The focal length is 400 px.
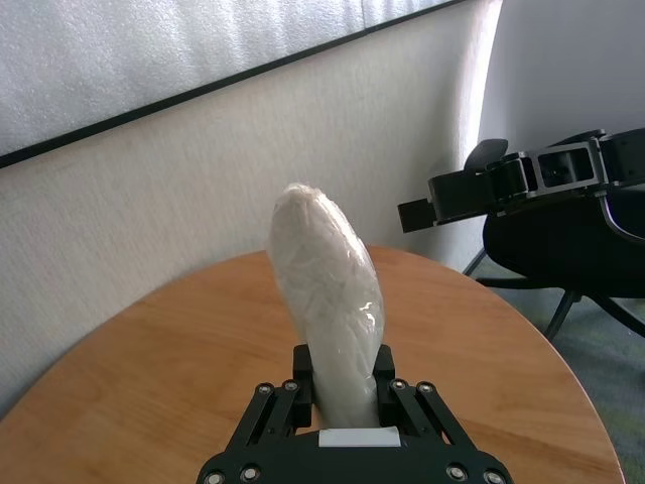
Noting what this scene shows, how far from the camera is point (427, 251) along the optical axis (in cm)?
130.9

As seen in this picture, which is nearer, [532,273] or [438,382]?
[438,382]

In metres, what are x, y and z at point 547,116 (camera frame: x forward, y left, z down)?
(1.163, -0.682, -0.385)

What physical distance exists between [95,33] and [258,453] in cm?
50.6

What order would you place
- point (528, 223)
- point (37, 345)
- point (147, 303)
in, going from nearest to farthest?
1. point (37, 345)
2. point (147, 303)
3. point (528, 223)

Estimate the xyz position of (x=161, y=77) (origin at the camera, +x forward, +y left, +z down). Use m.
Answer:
(0.507, 0.201, -0.218)

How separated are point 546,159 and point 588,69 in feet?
3.857

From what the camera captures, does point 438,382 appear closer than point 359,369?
No

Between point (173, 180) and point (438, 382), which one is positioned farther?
point (173, 180)

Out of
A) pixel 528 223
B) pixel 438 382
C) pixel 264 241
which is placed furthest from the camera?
pixel 528 223

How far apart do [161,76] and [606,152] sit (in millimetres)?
500

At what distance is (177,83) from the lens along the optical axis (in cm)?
52.4

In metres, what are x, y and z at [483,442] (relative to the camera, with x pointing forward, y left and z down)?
(0.321, -0.135, 0.160)

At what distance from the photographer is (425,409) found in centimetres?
13.8

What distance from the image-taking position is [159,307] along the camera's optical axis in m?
0.561

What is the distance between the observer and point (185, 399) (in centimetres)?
41.4

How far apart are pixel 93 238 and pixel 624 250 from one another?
103.6 centimetres

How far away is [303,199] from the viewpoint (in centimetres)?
17.1

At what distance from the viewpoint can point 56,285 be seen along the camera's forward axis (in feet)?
1.632

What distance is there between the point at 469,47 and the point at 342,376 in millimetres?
1272

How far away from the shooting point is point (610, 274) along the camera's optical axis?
908 mm

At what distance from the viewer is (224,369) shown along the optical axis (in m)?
0.441

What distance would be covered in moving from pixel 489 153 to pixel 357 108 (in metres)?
0.518
